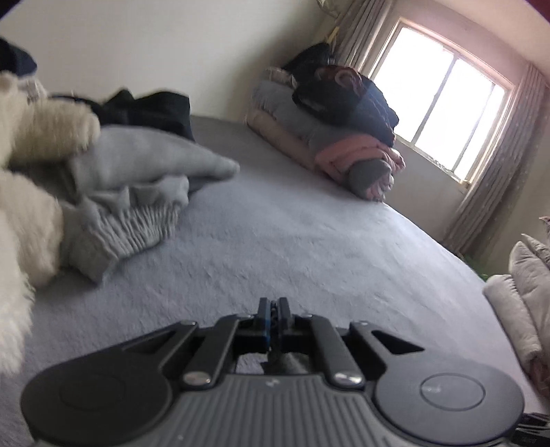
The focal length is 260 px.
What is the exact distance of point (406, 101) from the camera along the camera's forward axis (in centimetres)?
212.9

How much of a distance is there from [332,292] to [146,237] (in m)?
0.229

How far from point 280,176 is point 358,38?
7.259 ft

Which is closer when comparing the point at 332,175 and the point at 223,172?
the point at 223,172

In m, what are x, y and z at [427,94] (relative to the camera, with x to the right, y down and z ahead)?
(1.522, -1.318, 2.020)

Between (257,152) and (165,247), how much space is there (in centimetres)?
66.4

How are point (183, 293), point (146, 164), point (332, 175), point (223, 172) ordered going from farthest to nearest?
1. point (332, 175)
2. point (223, 172)
3. point (146, 164)
4. point (183, 293)

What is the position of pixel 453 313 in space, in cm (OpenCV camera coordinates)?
(41.5, 20.0, 46.7)

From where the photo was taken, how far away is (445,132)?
80.85 inches

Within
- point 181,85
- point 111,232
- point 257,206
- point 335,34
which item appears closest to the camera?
point 111,232

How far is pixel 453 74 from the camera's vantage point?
1.831m

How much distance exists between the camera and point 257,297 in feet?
0.796

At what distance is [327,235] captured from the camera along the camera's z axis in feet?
1.584

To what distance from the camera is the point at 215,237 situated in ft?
0.980

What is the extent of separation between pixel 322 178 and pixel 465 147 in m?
2.065

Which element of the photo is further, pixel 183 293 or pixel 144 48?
pixel 144 48

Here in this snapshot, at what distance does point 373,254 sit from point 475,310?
1.489 ft

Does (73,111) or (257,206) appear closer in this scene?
(73,111)

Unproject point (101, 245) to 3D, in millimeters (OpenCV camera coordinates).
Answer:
(-124, 14, 154)

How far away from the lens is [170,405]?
1.89 inches

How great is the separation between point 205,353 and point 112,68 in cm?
151.7

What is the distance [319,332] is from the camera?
3.35 inches

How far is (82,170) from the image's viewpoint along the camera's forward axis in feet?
0.569
